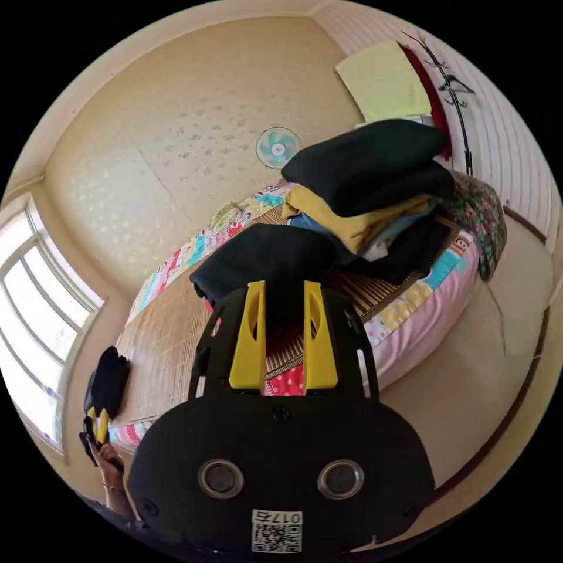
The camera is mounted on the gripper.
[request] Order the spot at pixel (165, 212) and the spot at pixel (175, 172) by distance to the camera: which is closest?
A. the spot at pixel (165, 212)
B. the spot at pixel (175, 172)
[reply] B
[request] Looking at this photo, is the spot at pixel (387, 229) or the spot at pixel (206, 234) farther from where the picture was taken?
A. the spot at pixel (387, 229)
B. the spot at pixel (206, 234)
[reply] B
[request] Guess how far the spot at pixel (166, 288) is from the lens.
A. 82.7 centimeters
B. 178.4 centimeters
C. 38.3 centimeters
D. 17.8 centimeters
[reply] A
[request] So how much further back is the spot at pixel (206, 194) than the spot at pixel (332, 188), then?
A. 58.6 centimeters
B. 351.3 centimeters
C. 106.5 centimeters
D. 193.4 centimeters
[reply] C
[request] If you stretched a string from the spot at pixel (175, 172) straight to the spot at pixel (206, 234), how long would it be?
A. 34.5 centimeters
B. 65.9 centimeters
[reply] B
